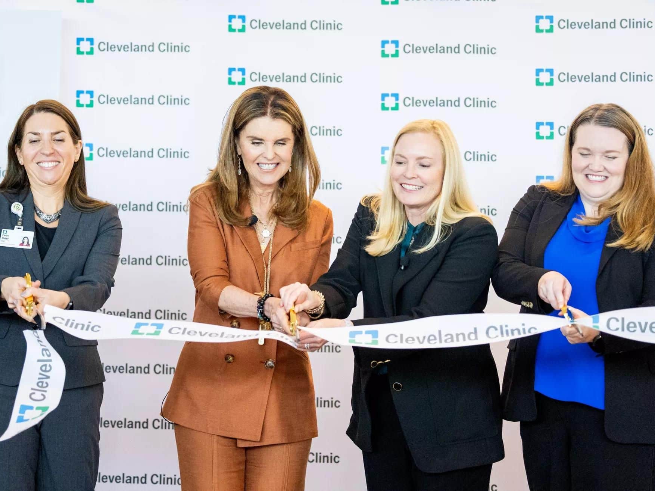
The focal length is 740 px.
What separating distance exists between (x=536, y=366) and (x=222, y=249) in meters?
1.23

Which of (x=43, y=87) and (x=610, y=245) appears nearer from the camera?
(x=610, y=245)

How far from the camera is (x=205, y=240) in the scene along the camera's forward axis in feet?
9.11

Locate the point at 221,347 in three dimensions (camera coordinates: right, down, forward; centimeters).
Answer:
(-40, 39, 280)

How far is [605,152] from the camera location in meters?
2.65

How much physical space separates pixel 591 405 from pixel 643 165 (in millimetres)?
874

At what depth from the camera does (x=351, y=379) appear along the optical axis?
15.7ft

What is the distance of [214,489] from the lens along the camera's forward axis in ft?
8.64

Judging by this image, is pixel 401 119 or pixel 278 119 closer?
pixel 278 119

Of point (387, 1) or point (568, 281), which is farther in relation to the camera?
point (387, 1)

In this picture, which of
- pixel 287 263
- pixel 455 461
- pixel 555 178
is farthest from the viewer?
pixel 555 178

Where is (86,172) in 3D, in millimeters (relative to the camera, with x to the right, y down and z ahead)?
(-1610, -488, 4925)

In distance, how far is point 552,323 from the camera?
2.48 meters

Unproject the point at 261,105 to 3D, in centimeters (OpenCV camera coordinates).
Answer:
(-26, -54, 285)

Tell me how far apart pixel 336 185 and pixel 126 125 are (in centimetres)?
145

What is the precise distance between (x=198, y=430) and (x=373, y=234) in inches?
37.9

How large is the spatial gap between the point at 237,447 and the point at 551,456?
1.12m

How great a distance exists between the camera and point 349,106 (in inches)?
190

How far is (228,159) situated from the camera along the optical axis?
2.90 metres

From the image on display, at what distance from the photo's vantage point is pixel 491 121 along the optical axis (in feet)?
15.7

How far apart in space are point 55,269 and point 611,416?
2.12m

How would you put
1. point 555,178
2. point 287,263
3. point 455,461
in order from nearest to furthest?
point 455,461 → point 287,263 → point 555,178

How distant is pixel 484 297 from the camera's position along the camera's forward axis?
8.82 feet
